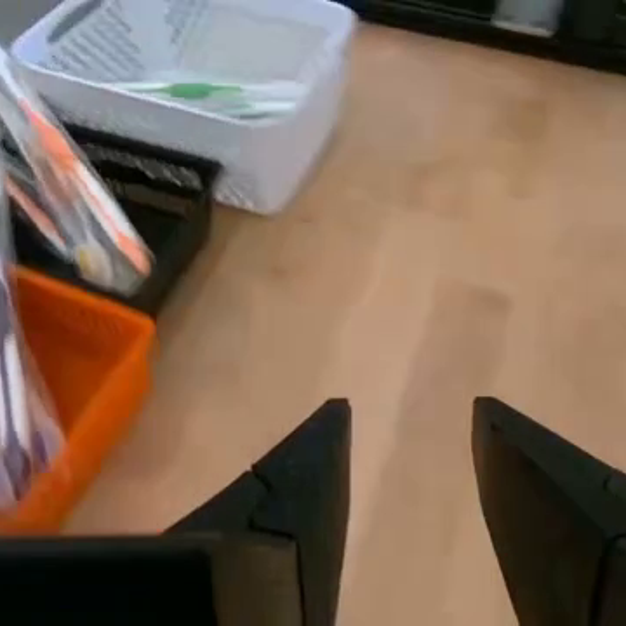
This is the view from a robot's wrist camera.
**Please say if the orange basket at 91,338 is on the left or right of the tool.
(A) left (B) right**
A

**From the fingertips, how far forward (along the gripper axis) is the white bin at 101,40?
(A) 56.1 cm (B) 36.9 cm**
B

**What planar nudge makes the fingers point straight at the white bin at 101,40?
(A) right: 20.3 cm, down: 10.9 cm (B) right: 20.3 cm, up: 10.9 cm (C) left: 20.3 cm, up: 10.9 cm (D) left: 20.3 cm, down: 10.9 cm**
C

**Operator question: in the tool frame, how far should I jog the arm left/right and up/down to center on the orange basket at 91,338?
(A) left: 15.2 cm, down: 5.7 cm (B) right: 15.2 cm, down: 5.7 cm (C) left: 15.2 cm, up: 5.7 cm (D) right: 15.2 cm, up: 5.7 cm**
A

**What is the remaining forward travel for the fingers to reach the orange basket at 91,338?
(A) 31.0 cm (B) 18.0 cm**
B

